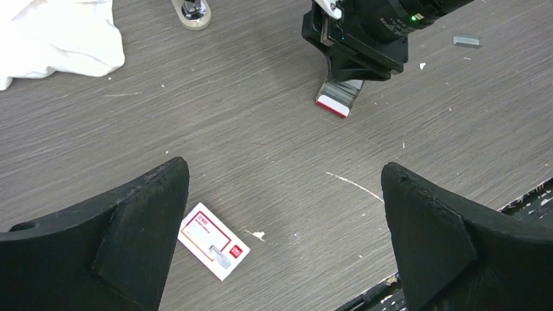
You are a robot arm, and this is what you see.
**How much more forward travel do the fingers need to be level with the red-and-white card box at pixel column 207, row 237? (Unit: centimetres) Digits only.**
4.2

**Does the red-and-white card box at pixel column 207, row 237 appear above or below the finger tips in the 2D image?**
below

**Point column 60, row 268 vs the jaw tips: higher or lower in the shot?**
lower

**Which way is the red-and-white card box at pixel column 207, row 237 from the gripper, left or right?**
left

